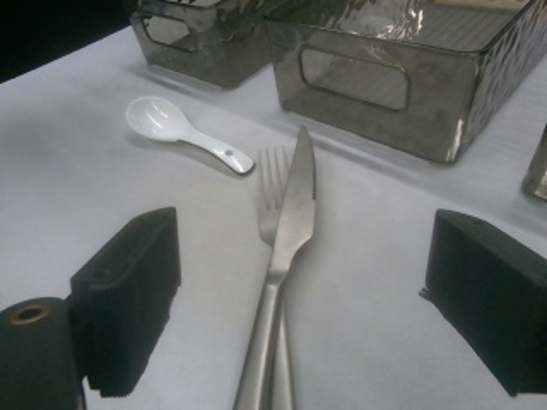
[request] Is the spot at (137, 390) or is the knife at (296, 205) the farther one from the camera?
1) the knife at (296, 205)
2) the spot at (137, 390)
[reply] 1)
[request] Pick the farther one: the spot at (118, 345) or the spot at (503, 118).
1) the spot at (503, 118)
2) the spot at (118, 345)
[reply] 1)
[request] Which is closer: the spot at (125, 286), the spot at (223, 23)?
1) the spot at (223, 23)
2) the spot at (125, 286)
[reply] 2)
[request] From this vantage point, how far off is the spot at (460, 287)?
1) 5.5 cm
2) 14.3 cm
3) 3.4 cm
4) 8.9 cm
[reply] 4)
[request] What's the camera depth reading for the spot at (464, 118)?
1) 13.5 cm
2) 21.5 cm
[reply] 2)
